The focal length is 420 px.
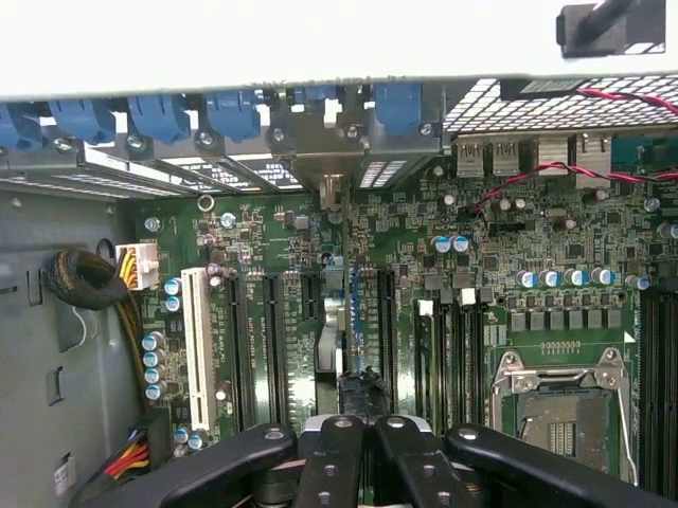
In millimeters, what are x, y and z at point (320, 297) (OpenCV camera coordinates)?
(-10, 21, 227)

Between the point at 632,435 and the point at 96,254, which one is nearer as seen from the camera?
the point at 96,254

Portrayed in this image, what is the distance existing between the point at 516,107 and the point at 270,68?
10.9 cm

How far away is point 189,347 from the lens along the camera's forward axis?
218 millimetres

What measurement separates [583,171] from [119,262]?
8.13 inches

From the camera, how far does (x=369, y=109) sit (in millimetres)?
114

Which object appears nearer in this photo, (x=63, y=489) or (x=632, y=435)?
(x=63, y=489)

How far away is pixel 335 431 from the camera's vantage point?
0.342 feet

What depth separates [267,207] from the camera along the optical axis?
226 mm

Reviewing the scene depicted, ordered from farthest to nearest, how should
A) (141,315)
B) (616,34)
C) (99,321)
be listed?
(141,315) > (99,321) > (616,34)

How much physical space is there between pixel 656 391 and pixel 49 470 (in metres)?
0.300

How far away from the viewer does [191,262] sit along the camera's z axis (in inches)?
8.97

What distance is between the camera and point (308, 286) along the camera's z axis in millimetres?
225

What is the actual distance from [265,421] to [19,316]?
0.428ft

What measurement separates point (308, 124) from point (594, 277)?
0.187 meters

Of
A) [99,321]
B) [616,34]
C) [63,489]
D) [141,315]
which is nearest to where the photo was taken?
[616,34]

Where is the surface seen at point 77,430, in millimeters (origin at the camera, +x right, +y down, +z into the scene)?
(-117, 77, 186)

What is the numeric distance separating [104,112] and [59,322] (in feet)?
0.367

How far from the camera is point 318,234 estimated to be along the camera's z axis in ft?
0.742

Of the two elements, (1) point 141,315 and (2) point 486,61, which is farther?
(1) point 141,315

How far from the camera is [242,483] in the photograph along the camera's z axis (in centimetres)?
9.1

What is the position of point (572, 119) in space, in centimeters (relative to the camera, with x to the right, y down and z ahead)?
(9.6, -5.7, 16.9)

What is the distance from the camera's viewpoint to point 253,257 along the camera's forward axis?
0.227m
